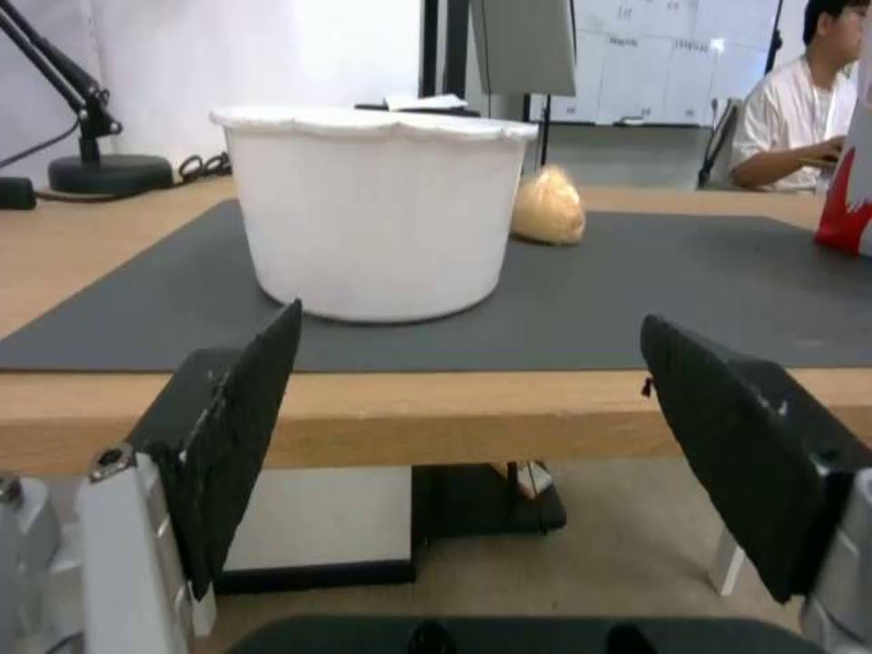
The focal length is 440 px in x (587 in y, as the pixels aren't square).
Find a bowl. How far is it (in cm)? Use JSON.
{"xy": [372, 213], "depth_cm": 27.1}
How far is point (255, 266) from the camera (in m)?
0.316
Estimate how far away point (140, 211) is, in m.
0.539
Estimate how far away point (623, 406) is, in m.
0.251
